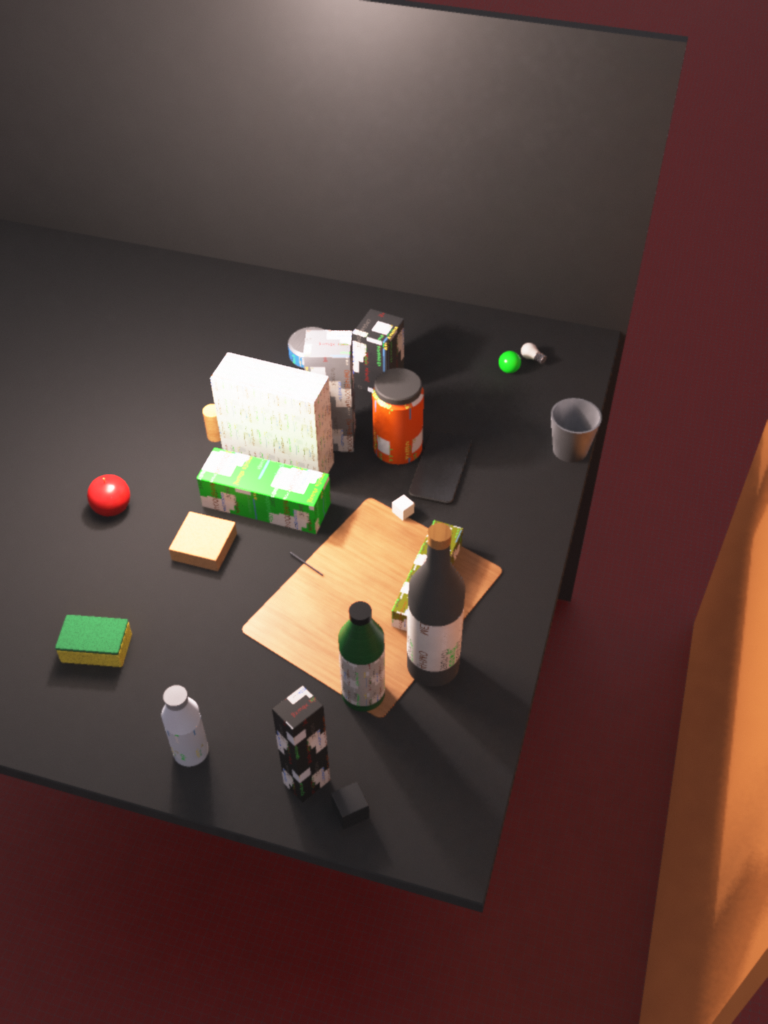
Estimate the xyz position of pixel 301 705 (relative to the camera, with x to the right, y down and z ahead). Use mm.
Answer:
(-100, 235, 1332)

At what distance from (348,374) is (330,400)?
0.066m

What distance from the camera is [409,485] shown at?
5.998 ft

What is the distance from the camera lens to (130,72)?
197.6 centimetres

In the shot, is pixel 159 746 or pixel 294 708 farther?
pixel 159 746

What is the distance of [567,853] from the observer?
2310 mm

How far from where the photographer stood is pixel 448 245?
2053mm

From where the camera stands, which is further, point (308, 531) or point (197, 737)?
point (308, 531)

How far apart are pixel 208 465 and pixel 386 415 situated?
29.8cm

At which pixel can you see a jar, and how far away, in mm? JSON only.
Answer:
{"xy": [398, 416], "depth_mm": 1767}

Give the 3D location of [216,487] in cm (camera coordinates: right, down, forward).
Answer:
(-26.8, -3.9, 175.0)

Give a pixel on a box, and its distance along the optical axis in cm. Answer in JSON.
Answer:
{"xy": [264, 490], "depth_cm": 173.0}

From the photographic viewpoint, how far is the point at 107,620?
5.270ft

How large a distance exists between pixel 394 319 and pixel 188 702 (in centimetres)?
81.3

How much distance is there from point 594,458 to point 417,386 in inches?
28.12

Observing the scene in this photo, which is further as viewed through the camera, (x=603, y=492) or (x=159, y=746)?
(x=603, y=492)

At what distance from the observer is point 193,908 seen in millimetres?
2239

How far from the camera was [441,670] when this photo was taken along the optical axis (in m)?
1.540

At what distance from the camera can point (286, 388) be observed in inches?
66.82
